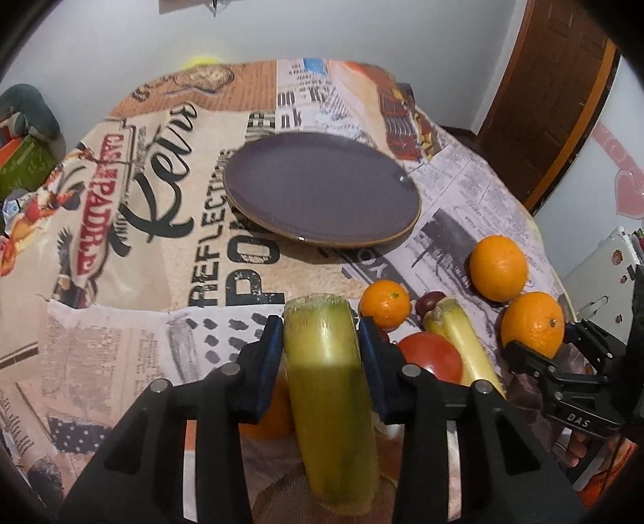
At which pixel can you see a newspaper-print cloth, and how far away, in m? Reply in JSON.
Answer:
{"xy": [141, 225], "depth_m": 0.185}

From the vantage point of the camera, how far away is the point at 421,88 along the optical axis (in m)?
1.291

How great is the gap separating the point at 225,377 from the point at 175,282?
12.4cm

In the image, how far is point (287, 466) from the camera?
101mm

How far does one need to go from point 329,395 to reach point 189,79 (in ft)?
1.776

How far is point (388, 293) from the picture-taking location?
152 mm

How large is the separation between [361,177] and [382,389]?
225 mm

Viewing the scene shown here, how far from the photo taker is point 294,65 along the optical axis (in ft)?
1.404

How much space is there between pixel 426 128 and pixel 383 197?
9.45 inches

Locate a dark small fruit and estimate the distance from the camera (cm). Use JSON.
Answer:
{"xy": [427, 302], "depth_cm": 17.0}

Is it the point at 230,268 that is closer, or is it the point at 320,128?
the point at 230,268

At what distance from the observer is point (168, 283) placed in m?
0.163

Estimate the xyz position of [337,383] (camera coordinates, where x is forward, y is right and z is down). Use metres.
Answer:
(0.094, 0.006, 0.052)

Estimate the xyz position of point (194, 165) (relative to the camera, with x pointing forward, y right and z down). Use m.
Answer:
(0.247, -0.150, -0.111)

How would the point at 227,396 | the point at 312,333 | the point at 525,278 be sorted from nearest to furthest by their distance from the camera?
the point at 227,396
the point at 312,333
the point at 525,278

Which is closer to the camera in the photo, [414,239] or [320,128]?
[414,239]

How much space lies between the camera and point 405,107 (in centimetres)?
40.9

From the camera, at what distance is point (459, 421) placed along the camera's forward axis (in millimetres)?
61

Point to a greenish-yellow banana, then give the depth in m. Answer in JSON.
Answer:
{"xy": [328, 387], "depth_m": 0.094}

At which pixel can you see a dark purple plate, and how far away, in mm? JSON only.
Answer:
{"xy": [322, 193], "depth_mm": 230}

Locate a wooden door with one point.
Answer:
(555, 93)

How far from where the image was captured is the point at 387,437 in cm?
10.6
